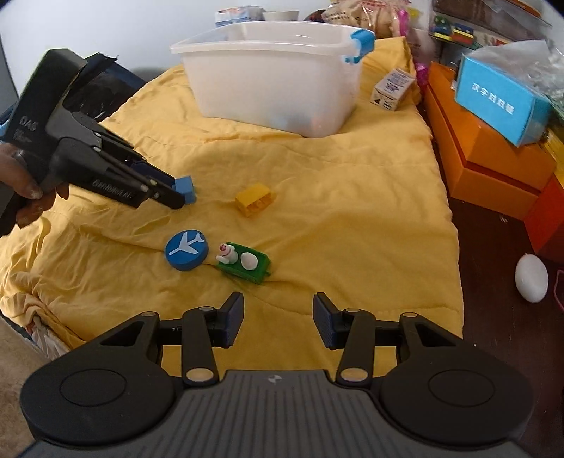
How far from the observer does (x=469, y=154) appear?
223 millimetres

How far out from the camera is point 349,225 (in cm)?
22.8

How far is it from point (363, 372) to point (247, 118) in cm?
38.0

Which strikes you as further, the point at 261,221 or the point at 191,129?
the point at 191,129

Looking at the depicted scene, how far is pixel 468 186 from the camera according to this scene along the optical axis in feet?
0.817

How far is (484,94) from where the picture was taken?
183 mm

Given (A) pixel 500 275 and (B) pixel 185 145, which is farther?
(B) pixel 185 145

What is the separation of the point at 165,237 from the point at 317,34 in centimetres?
38.9

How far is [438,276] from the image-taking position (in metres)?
0.187

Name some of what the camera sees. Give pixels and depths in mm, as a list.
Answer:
- white plastic tub (279,73): 278 mm

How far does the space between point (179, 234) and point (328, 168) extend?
6.84 inches

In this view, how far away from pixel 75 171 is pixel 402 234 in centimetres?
26.7

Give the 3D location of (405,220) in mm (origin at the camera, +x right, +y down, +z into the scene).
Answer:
(120, -14, 229)

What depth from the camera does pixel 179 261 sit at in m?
0.210

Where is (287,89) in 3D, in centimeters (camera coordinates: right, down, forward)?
(1.2, -18.1, 29.3)

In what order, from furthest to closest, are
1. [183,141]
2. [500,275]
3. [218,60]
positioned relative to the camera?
1. [183,141]
2. [218,60]
3. [500,275]

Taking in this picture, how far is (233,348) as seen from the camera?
0.174 metres

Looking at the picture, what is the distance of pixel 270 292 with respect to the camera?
200mm
